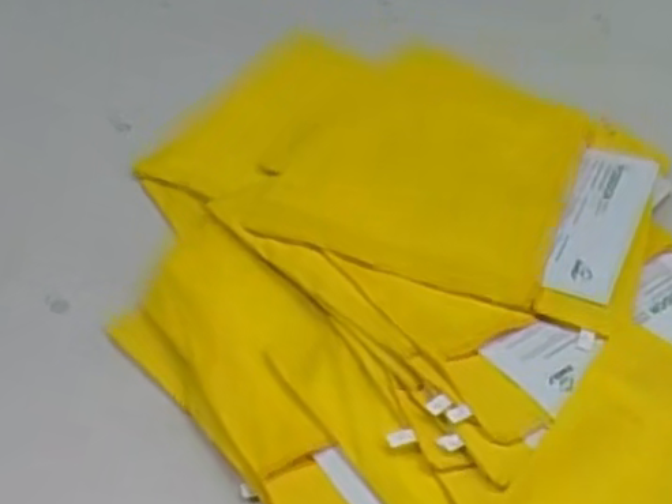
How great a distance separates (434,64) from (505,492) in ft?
1.633

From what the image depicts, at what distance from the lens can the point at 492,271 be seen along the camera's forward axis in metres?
0.716

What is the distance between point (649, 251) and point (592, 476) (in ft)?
0.717

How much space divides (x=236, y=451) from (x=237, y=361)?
0.231 ft

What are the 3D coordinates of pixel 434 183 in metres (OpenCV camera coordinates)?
(0.085, -0.060, 0.781)

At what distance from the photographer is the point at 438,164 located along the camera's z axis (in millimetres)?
795

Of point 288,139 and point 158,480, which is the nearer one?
point 158,480

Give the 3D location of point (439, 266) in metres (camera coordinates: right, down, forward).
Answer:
(0.084, 0.011, 0.726)

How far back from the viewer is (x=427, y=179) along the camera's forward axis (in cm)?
78.4

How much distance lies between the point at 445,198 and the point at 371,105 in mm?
132

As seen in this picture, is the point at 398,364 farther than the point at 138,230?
No

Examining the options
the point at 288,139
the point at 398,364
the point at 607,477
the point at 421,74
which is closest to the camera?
the point at 607,477

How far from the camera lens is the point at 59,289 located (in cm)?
70.9

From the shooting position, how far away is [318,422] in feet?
1.940

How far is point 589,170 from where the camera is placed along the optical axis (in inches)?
30.95

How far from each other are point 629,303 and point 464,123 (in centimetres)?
25.6

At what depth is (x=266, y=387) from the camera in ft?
2.017

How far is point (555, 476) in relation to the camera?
55.5 centimetres

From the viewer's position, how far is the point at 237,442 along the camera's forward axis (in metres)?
0.586

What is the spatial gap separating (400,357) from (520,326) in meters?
0.092

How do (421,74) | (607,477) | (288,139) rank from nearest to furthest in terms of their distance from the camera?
(607,477) → (288,139) → (421,74)

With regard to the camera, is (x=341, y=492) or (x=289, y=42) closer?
(x=341, y=492)

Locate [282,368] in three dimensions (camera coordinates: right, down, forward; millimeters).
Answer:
(-36, 80, 623)
